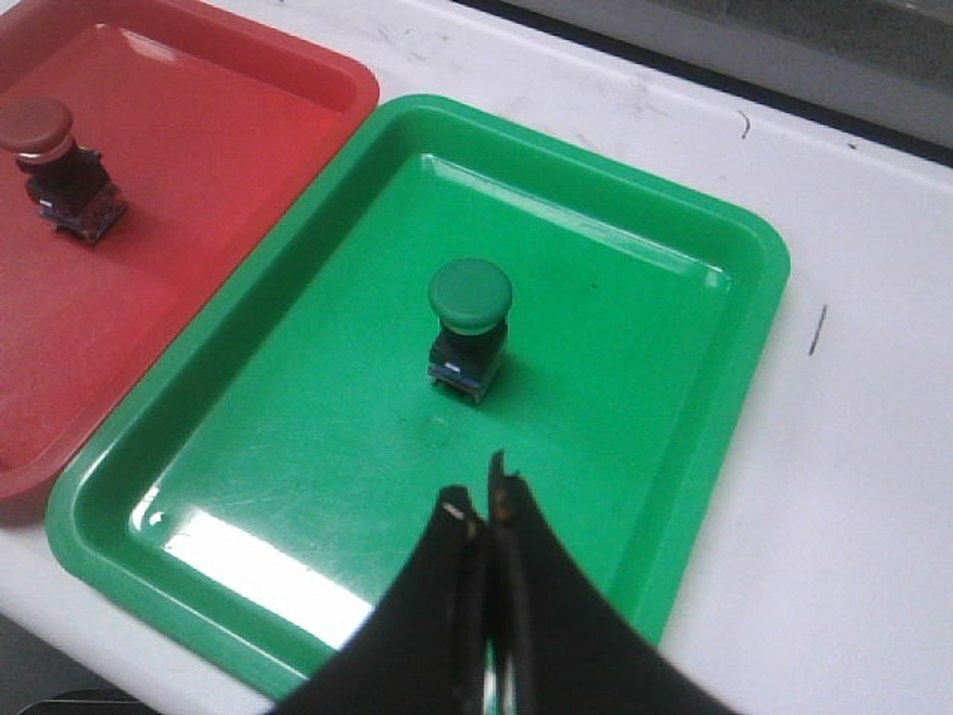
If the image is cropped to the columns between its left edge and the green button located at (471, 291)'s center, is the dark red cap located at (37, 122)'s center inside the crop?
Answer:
yes
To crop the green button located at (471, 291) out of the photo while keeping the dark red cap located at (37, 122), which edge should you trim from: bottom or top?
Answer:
bottom
